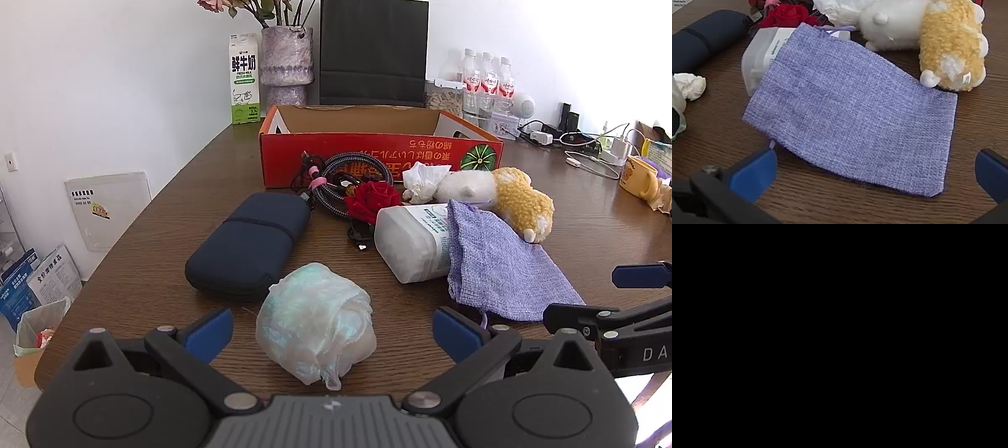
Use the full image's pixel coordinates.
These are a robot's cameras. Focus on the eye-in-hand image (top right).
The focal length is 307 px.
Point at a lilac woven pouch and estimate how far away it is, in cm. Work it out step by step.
Location: (854, 110)
Edges: (767, 69), (947, 162)
Apparent size = √((947 − 767)² + (162 − 69)²) = 203 px
Real size ≈ 13.7 cm
Distance = focal length × real size / apparent size = 307 × 13.7 / 203 = 20.7 cm
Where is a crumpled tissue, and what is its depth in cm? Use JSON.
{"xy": [842, 3], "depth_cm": 29.8}
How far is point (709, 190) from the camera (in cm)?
7.1
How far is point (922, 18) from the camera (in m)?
0.275
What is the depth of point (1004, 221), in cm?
6.1
